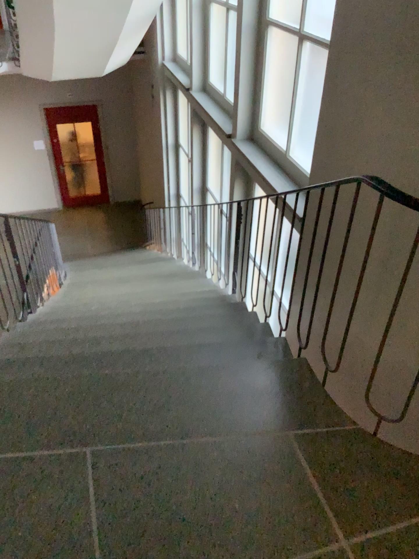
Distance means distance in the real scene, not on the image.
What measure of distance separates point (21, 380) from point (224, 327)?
1225mm

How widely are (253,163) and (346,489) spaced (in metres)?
2.90

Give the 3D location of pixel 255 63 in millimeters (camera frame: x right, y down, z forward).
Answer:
(382, -1715, 3812)

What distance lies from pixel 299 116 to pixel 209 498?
272 centimetres

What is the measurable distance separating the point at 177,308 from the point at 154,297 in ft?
1.83

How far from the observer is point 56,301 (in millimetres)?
3984

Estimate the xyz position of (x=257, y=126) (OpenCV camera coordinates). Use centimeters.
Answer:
(42, -125, 397)

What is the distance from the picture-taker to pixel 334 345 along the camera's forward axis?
8.71 ft

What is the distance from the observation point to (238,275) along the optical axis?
3.69m

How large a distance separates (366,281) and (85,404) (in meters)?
1.41

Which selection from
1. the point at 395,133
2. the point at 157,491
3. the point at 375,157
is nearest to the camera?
the point at 157,491

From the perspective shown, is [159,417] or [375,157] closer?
[159,417]

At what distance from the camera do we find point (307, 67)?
123 inches

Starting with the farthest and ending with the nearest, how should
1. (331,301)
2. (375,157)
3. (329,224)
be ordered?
1. (329,224)
2. (331,301)
3. (375,157)

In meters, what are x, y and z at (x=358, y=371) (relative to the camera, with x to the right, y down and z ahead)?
(0.80, 0.52, 2.51)

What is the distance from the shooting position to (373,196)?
218cm

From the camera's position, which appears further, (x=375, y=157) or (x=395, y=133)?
(x=375, y=157)

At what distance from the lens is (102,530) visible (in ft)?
4.72

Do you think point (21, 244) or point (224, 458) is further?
point (21, 244)

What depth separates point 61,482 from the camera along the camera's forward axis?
157 centimetres

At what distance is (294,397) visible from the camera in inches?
74.3

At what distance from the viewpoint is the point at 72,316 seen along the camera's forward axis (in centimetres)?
334

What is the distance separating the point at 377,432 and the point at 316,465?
80cm
